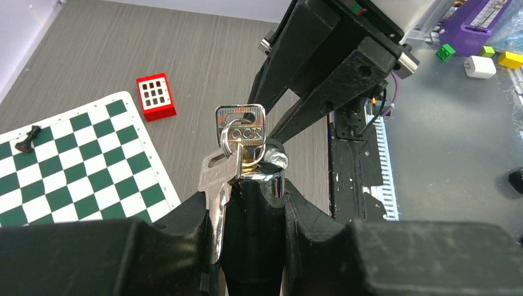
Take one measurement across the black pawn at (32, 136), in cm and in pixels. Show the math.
True size ≈ 5.5 cm
Endpoints: (20, 150), (40, 128)
Size in pixels = √((40 - 20)² + (150 - 128)²) = 30 px
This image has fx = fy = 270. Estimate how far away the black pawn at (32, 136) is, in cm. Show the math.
Distance from the camera = focal length · true size / size in pixels = 270 · 5.5 / 30 = 49.5 cm
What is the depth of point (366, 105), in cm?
62.9
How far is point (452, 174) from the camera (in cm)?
57.4
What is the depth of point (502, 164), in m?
0.60
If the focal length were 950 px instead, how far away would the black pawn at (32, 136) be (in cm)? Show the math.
Distance from the camera = focal length · true size / size in pixels = 950 · 5.5 / 30 = 174.2 cm
